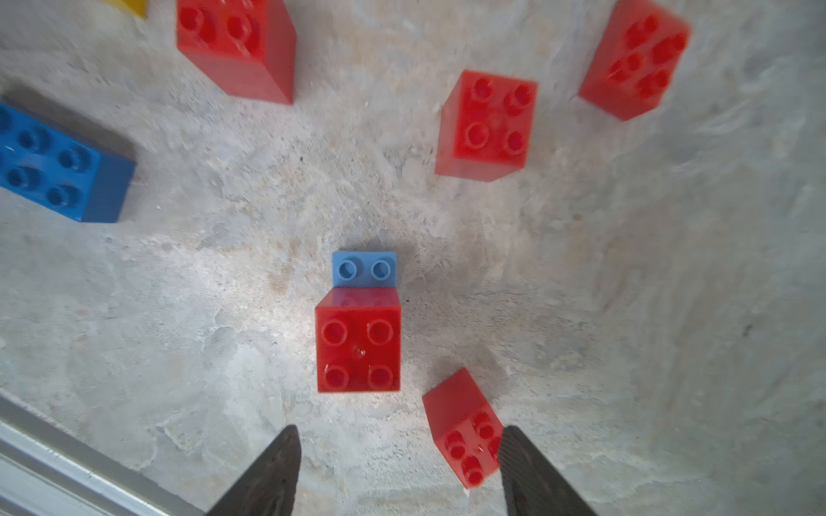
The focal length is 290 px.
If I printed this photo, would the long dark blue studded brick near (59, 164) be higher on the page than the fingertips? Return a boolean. true
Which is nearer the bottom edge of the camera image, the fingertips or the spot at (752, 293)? the fingertips
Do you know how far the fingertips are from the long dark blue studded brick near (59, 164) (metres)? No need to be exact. about 0.17 m
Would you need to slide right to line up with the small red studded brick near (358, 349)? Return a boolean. false
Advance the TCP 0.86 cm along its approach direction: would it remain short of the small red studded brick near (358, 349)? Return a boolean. true
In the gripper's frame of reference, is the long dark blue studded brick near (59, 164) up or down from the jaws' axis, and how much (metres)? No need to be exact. up by 0.07 m
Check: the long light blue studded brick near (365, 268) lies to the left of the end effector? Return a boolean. true
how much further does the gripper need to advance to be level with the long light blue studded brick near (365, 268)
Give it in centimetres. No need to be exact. about 6 cm
